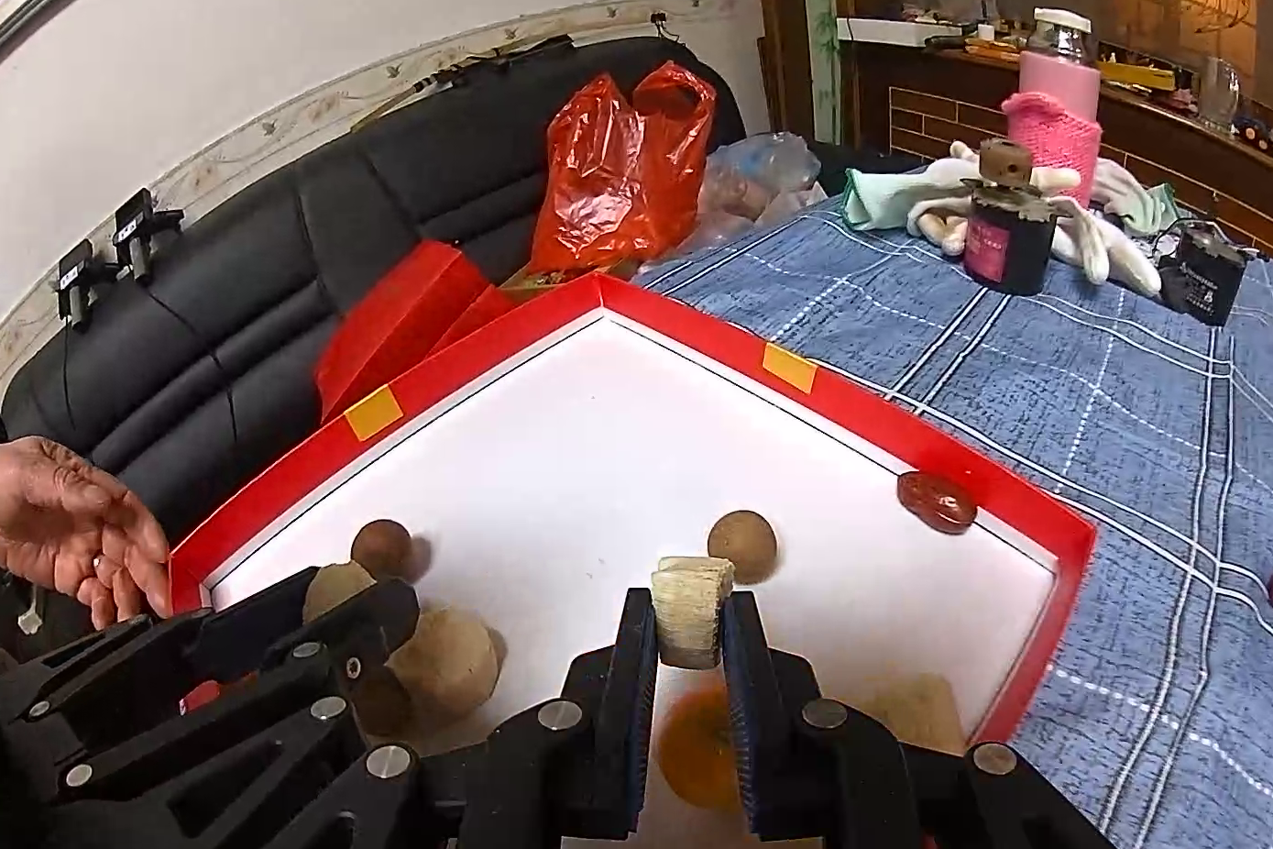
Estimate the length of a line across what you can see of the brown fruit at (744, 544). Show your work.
Actual span ≈ 2.3 cm
Edges: (718, 519), (772, 571)
Span in pixels = √((772 − 718)² + (571 − 519)²) = 75 px
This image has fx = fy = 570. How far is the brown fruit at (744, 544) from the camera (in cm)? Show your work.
Distance from the camera = focal length × actual span ÷ span in pixels = 570 × 2.3 ÷ 75 = 17.5 cm
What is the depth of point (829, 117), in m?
1.389
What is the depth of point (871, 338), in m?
0.274
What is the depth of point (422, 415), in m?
0.245
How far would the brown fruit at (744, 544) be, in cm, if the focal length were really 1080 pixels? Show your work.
Distance from the camera = focal length × actual span ÷ span in pixels = 1080 × 2.3 ÷ 75 = 33.1 cm
